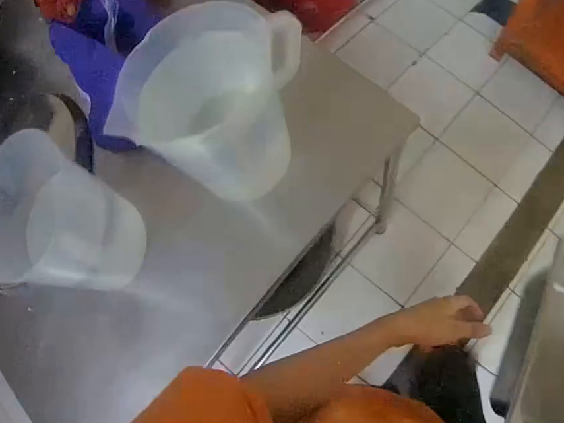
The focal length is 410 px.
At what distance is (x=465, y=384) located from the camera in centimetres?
114.7

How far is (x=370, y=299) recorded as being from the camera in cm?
132.2

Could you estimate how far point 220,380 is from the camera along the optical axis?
390 millimetres

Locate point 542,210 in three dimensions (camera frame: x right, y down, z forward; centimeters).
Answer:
(101.4, 0.2, 136.5)

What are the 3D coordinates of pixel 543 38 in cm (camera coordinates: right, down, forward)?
(104.5, -74.8, 132.8)

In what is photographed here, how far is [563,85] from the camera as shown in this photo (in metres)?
1.339

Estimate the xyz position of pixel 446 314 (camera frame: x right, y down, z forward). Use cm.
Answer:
(19.6, 12.9, 45.9)

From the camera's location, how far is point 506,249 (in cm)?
133.9

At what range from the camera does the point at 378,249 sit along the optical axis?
1.386m

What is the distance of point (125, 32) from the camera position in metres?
0.645

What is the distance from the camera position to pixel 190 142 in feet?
1.629

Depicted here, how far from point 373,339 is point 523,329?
27.0 centimetres

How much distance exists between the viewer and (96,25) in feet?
2.141
